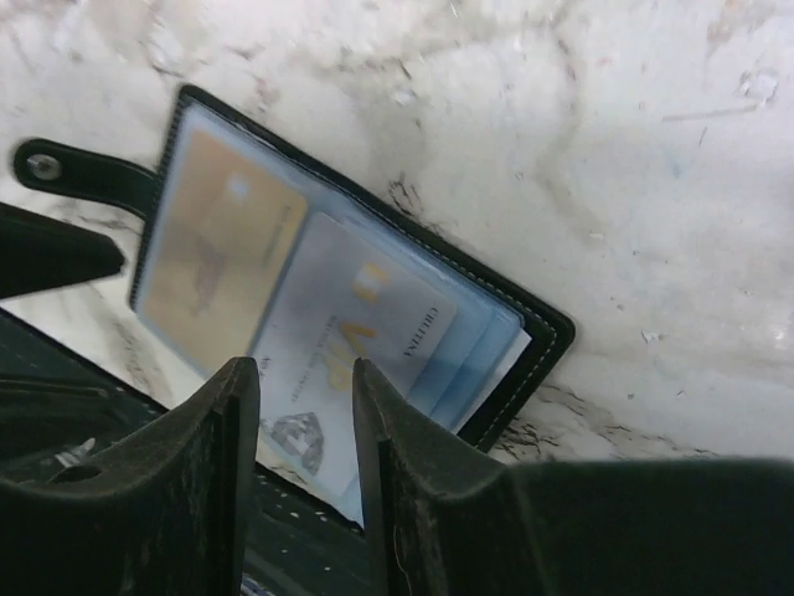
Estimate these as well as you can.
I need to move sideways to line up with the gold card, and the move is 2.7 cm to the left.
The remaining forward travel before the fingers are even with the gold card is 6.2 cm.
